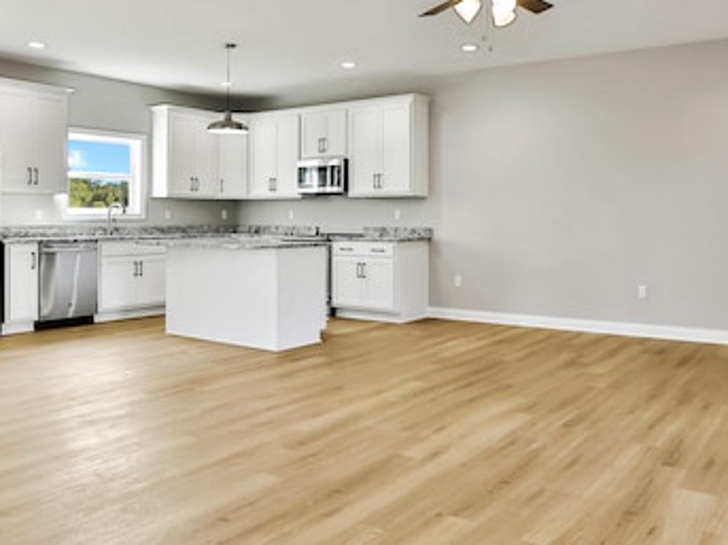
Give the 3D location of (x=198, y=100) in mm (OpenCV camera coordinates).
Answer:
(-2139, -2267, 8862)

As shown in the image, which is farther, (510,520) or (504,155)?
(504,155)

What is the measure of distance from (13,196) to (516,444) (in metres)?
5.93

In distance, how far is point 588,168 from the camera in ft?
20.4

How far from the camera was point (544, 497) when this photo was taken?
2699mm

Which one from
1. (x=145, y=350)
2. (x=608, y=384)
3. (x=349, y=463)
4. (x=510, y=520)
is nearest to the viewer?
(x=510, y=520)

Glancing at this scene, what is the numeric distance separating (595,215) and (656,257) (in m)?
0.70

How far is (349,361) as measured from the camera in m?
5.24

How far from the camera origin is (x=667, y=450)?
315 cm

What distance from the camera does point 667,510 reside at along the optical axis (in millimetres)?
2537

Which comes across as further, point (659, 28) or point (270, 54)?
point (270, 54)

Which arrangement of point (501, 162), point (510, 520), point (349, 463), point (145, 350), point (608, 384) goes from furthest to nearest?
point (501, 162) > point (145, 350) > point (608, 384) > point (349, 463) > point (510, 520)

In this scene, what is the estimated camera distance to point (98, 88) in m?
7.65

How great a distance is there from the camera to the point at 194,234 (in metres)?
8.60

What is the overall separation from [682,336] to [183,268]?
456 cm

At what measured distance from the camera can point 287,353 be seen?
5567 millimetres

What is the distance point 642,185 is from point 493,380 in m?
2.62

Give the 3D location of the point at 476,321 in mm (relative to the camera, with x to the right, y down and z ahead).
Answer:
(1211, 508, 7093)

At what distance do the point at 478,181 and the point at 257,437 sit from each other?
4.32 metres

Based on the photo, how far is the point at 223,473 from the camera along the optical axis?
3056 millimetres

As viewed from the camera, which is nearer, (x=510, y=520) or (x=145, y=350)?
(x=510, y=520)

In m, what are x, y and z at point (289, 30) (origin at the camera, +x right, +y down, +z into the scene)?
(-0.61, -2.03, 5.53)

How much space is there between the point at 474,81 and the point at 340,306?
2.86 meters
